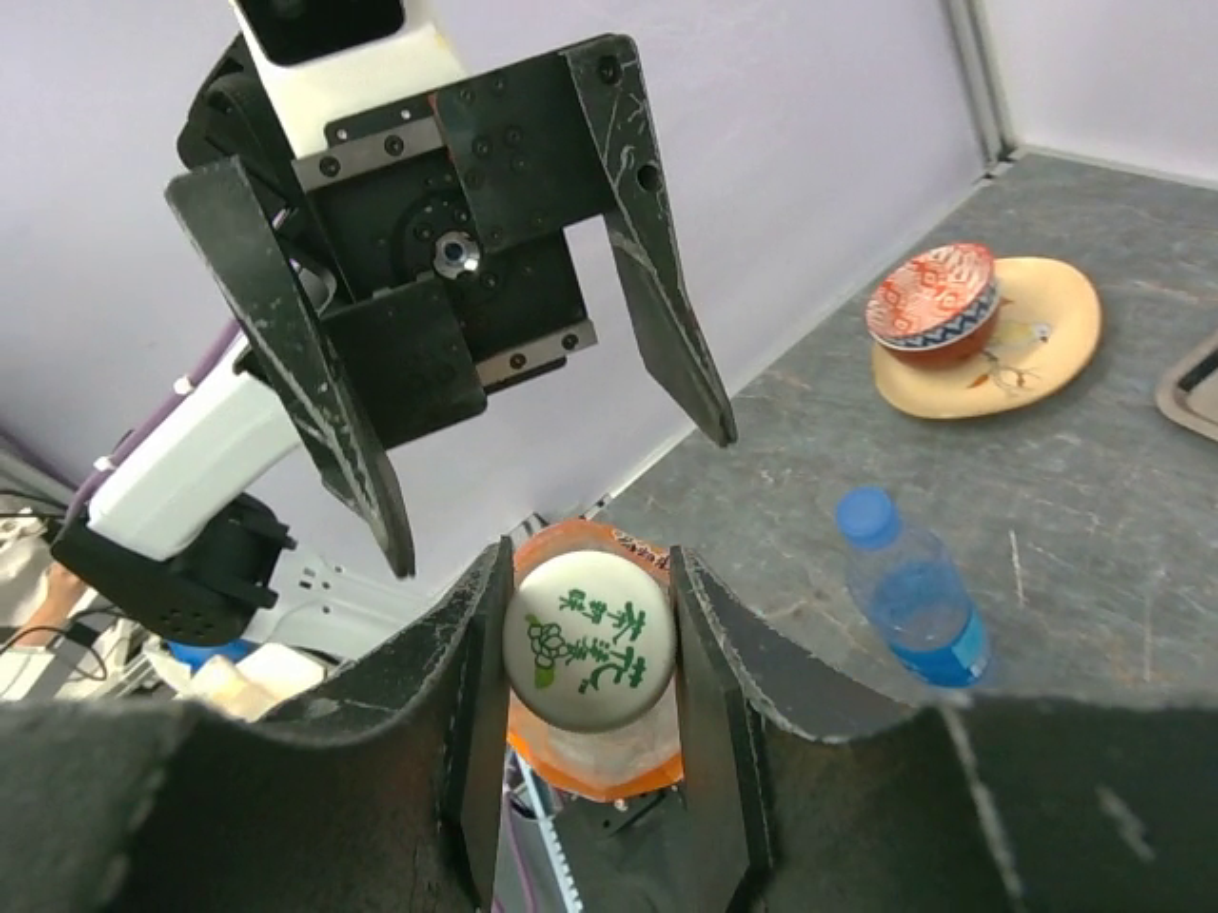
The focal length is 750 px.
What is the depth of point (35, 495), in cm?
67.8
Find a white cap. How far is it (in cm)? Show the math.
Location: (590, 628)
Edges: (589, 552), (589, 731)
Size in pixels = 731 − 552 = 179 px
Physical size ≈ 2.9 cm
Depth = focal length × physical size / size in pixels = 750 × 2.9 / 179 = 12.2 cm
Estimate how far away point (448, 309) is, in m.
0.239
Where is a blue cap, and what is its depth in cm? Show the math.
Location: (868, 518)
Edges: (851, 491), (884, 547)
Size in pixels = √((884 − 851)² + (547 − 491)²) = 65 px
Physical size ≈ 3.5 cm
Depth = focal length × physical size / size in pixels = 750 × 3.5 / 65 = 40.4 cm
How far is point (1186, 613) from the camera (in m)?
0.487
